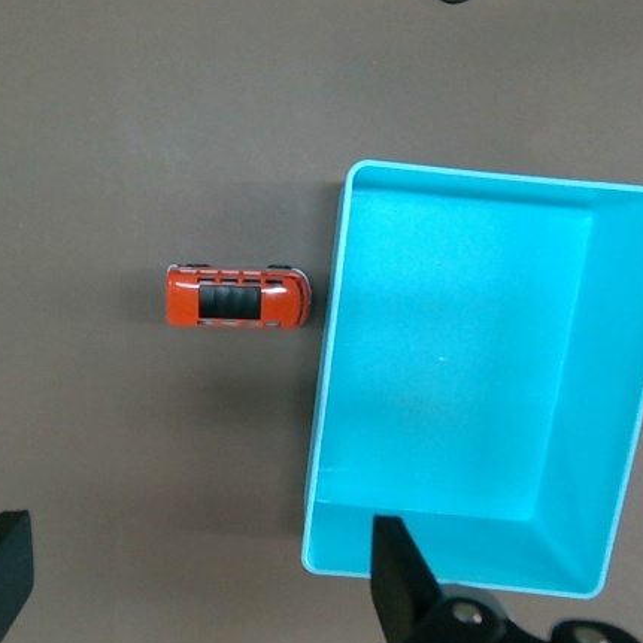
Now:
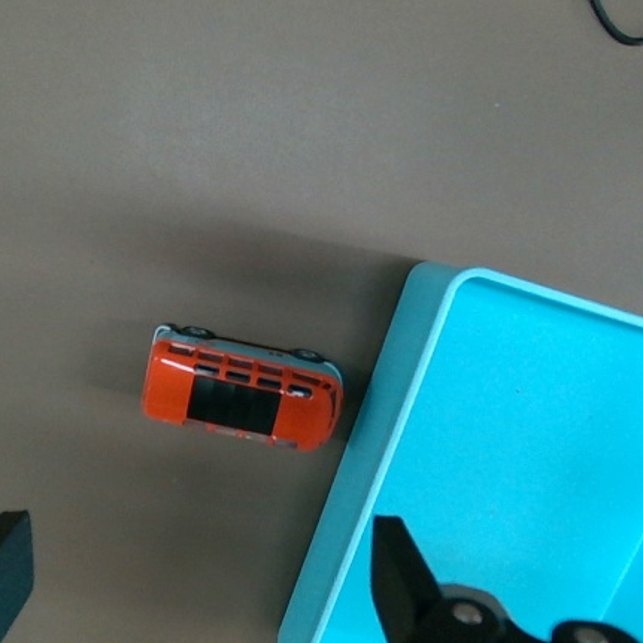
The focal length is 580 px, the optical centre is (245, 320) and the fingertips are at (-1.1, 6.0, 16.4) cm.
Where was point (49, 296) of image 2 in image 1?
[89, 260]
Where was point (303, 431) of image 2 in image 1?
[283, 313]
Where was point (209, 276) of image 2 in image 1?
[198, 225]
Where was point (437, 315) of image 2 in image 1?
[344, 200]
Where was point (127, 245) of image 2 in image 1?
[137, 213]
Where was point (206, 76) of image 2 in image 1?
[170, 84]
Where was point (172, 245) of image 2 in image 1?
[168, 207]
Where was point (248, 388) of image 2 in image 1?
[237, 287]
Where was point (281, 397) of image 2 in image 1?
[261, 290]
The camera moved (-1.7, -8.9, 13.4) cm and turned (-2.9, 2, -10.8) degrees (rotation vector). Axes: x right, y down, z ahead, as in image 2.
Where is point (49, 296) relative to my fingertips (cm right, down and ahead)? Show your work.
In image 1: (89, 260)
Lens distortion: small
With the camera's turn undone = (89, 260) rotated by (2.9, -2, 10.8) degrees = (83, 199)
Parallax in y = 199 − 296 = -97 px
Pixels from centre = 199 − 320 = -121 px
Depth = (focal length × move down − pixels from centre × move ahead) / parallax = (580 × (-8.9) − (-121) × 13.4) / (-97) = (-5162 − (-1621.4)) / (-97) = -3540.6 / (-97) = 36.5 cm
Right of the camera = (x − centre x) × depth / focal length = (49 − 245) × 36.5 / 580 = -12.3 cm
Down from the camera = (y − centre y) × depth / focal length = (296 − 320) × 36.5 / 580 = -1.5 cm
Offset = (right, down, depth) − fingertips = (-12.3, -1.5, 36.5) − (-1.1, 6.0, 16.4) = (-11.2, -7.5, 20.1) cm
Between the fingers? no
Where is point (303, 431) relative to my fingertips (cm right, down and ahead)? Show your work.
In image 1: (283, 313)
Lens distortion: small
With the camera's turn undone = (283, 313) rotated by (2.9, -2, 10.8) degrees = (266, 289)
Parallax in y = 289 − 431 = -142 px
Pixels from centre = 289 − 320 = -31 px
Depth = (focal length × move down − pixels from centre × move ahead) / parallax = (580 × (-8.9) − (-31) × 13.4) / (-142) = (-5162 − (-415.4)) / (-142) = -4746.6 / (-142) = 33.4 cm
Right of the camera = (x − centre x) × depth / focal length = (303 − 245) × 33.4 / 580 = 3.3 cm
Down from the camera = (y − centre y) × depth / focal length = (431 − 320) × 33.4 / 580 = 6.4 cm
Offset = (right, down, depth) − fingertips = (3.3, 6.4, 33.4) − (-1.1, 6.0, 16.4) = (4.4, 0.4, 17.0) cm
Between the fingers? no
